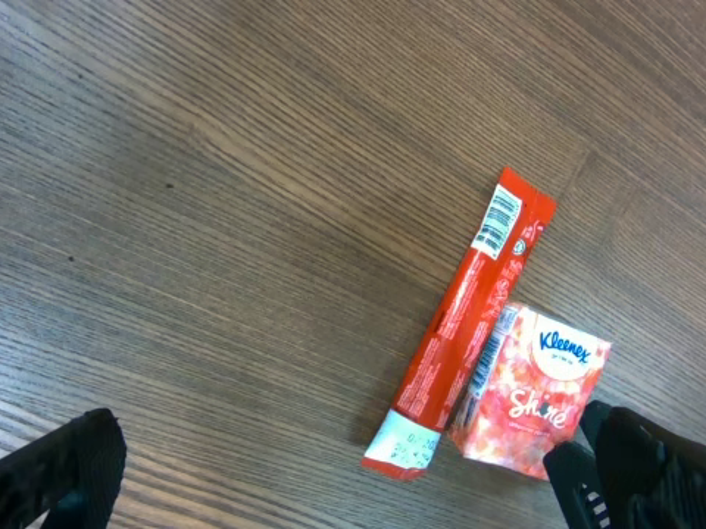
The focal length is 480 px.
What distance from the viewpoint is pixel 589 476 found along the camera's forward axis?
193mm

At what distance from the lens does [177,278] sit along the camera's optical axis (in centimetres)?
19.6

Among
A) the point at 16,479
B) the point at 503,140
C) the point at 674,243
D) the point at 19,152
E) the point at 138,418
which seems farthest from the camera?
the point at 674,243

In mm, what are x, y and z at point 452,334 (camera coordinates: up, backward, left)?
(-32, -219, -46)

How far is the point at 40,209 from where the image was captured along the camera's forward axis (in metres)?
0.180

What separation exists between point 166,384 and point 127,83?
0.396ft

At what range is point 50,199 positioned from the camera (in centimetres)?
18.0

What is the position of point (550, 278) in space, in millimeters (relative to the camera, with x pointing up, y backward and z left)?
(-7, -242, -101)

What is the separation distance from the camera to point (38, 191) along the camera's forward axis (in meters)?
0.179

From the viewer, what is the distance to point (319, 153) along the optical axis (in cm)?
20.3

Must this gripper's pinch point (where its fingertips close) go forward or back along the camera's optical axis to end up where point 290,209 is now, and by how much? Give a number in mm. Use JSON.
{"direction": "forward", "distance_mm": 108}

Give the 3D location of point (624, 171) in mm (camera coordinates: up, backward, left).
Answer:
(49, -244, -141)

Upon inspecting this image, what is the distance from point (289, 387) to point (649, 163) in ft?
0.713

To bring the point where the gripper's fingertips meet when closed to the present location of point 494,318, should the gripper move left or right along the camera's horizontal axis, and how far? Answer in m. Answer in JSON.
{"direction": "right", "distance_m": 0.067}

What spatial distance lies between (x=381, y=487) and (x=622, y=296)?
0.164 m

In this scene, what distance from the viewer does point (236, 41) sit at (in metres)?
0.188

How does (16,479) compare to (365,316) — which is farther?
(365,316)

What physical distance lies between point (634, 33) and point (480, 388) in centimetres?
19.3

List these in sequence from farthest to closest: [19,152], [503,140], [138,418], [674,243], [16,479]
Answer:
[674,243]
[503,140]
[138,418]
[19,152]
[16,479]

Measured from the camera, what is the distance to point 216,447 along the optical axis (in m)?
0.211

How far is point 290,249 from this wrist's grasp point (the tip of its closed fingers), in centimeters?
12.1

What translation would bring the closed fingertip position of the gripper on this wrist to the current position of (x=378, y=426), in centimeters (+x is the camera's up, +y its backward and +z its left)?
(-4.4, -13.4, -1.1)

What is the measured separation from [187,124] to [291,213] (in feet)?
0.176

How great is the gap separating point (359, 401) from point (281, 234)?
0.087 meters

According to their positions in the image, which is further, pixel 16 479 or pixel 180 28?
pixel 180 28

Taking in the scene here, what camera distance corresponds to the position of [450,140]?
0.217 metres

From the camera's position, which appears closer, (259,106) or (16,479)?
(16,479)
